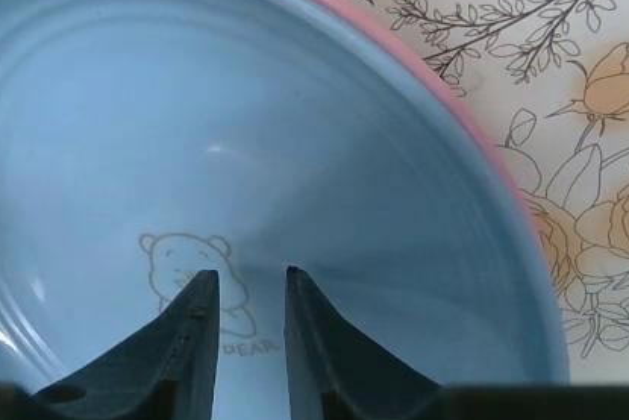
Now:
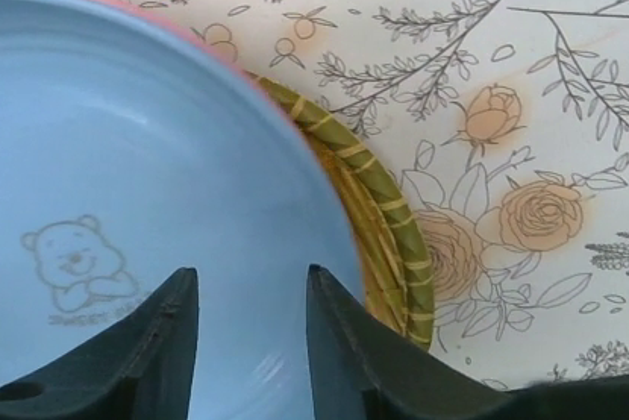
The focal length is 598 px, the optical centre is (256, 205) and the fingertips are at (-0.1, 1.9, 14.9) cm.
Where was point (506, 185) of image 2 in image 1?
[628, 175]
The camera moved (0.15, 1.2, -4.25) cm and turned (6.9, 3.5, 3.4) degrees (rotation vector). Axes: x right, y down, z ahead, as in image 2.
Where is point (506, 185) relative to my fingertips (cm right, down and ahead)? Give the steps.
Match in image 1: (628, 175)
Lens distortion: small
Corrected for the turn = (628, 175) rotated by (-6.9, -3.5, -3.4) degrees = (579, 227)
Shift in x = 579 − 506 = 73 px
Pixels from centre = 579 − 256 = 323 px
Depth = (focal length × move right − pixels from centre × move ahead) / shift = (598 × 0.15 − 323 × (-4.25)) / 73 = (89.7 − (-1372.75)) / 73 = 1462.45 / 73 = 20.0 cm
Right of the camera = (x − centre x) × depth / focal length = (506 − 256) × 20.0 / 598 = 8.4 cm
Down from the camera = (y − centre y) × depth / focal length = (185 − 205) × 20.0 / 598 = -0.7 cm
From the fingertips = (right, down, depth) − fingertips = (8.4, -0.7, 20.0) − (-0.1, 1.9, 14.9) = (8.5, -2.6, 5.1) cm
Between the fingers? no
